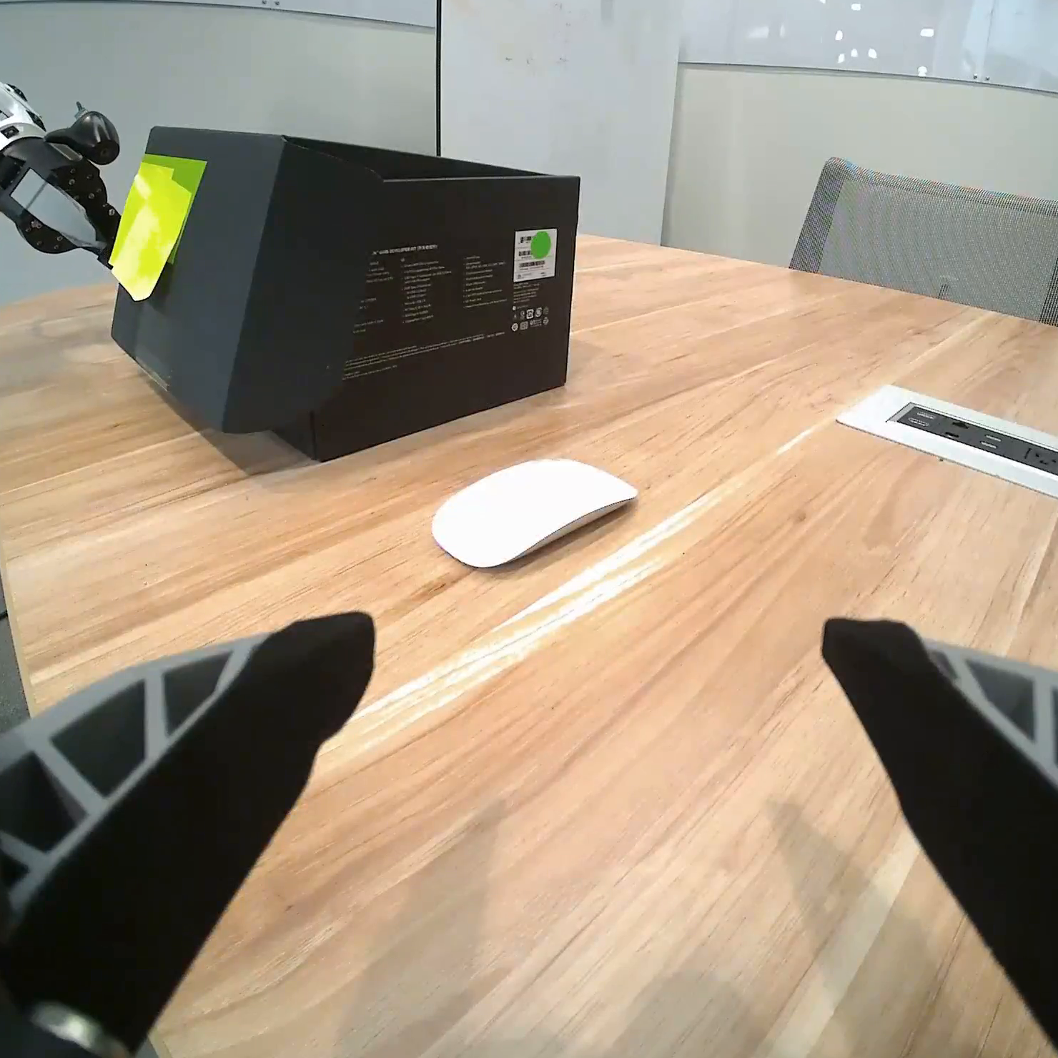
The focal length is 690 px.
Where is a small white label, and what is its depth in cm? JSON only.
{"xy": [532, 240], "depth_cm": 46.6}
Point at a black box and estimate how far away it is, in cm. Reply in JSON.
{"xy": [348, 299], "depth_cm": 36.9}
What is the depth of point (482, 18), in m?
2.052
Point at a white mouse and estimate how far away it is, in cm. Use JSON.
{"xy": [538, 501], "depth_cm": 34.1}
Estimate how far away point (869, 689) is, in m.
0.093
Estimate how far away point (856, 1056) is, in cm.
14.1
